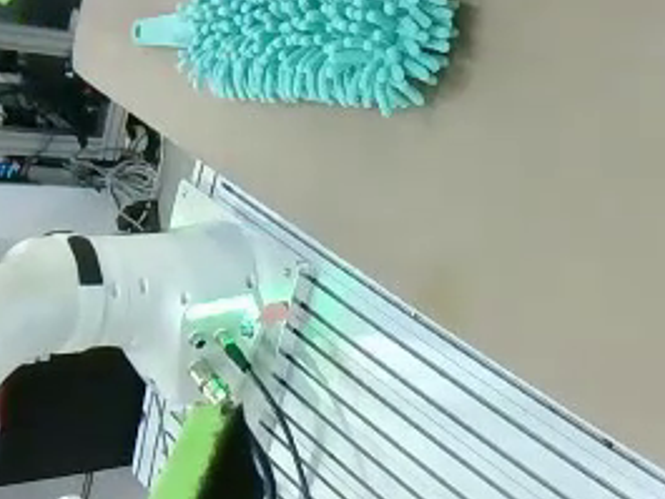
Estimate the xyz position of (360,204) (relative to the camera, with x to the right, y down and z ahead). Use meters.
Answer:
(0.019, -0.031, 0.634)

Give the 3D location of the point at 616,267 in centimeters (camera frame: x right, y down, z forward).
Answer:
(15.6, 1.1, 48.3)

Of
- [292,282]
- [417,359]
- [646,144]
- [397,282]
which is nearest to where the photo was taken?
[646,144]

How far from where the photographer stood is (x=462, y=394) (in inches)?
29.58

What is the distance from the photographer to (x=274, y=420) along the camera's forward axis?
0.942 m

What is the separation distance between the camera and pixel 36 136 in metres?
2.312

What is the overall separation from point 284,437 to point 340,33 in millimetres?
476

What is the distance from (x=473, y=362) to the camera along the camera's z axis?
741 millimetres

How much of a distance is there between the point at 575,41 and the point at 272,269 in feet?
1.639

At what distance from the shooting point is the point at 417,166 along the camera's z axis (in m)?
0.590

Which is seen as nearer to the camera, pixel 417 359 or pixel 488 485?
pixel 488 485

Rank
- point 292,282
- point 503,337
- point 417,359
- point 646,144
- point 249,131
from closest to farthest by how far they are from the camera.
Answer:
point 646,144
point 503,337
point 249,131
point 417,359
point 292,282

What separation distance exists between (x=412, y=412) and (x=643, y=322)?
0.356 meters

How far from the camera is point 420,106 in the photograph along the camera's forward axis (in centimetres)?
58.8

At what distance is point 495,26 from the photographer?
0.539m

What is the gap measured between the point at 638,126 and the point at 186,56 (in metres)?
0.440

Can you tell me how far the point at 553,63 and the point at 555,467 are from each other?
333 mm

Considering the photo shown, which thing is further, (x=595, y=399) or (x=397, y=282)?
(x=397, y=282)

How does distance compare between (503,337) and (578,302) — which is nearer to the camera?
(578,302)

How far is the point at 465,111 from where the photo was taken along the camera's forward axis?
0.559m

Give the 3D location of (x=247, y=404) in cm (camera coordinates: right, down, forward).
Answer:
(-9.3, 16.5, 95.8)

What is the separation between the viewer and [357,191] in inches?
24.97

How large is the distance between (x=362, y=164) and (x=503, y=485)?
0.967 feet
